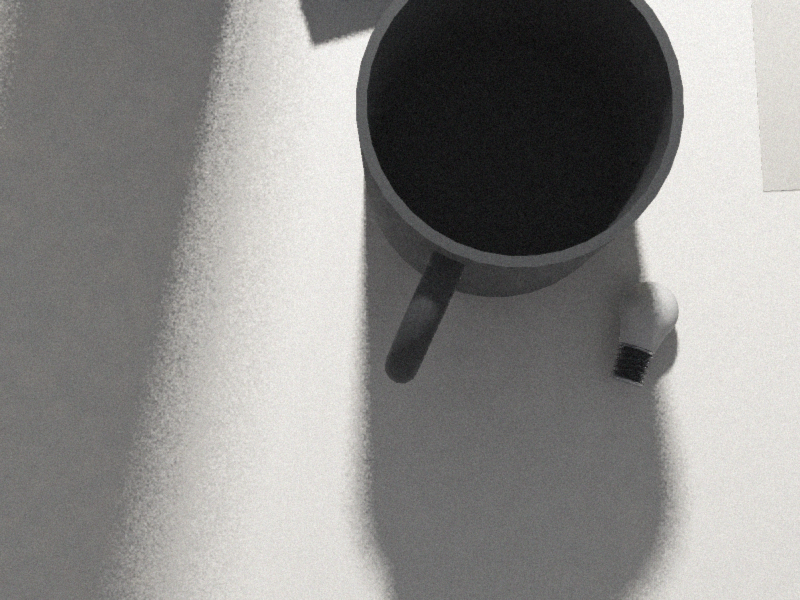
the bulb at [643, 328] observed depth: 516 mm
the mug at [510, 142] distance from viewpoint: 534 mm
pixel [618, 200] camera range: 515 mm
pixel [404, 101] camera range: 535 mm
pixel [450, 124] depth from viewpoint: 534 mm
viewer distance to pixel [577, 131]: 534 mm
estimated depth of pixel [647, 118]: 471 mm
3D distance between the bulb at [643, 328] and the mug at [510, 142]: 76 mm
